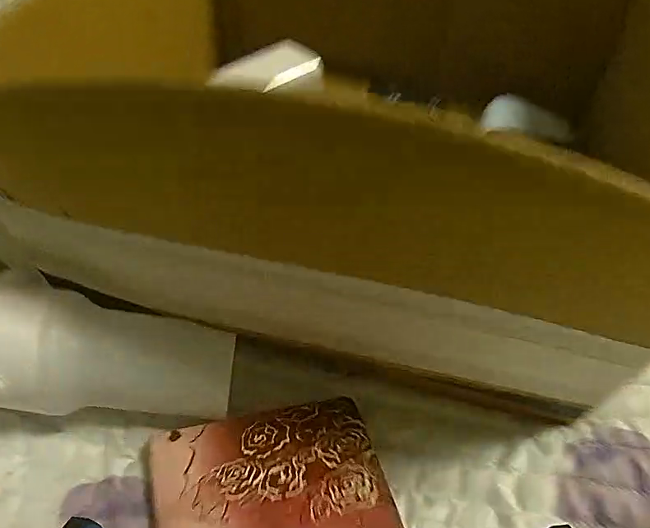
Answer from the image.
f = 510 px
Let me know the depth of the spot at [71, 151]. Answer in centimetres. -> Close to 10.8 centimetres.
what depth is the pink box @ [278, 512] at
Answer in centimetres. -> 12.7 centimetres, roughly.
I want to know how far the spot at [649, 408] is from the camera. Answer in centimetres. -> Looks like 14.9 centimetres.
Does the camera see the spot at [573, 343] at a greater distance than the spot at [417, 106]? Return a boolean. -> False
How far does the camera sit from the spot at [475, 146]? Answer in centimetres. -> 8.3 centimetres.
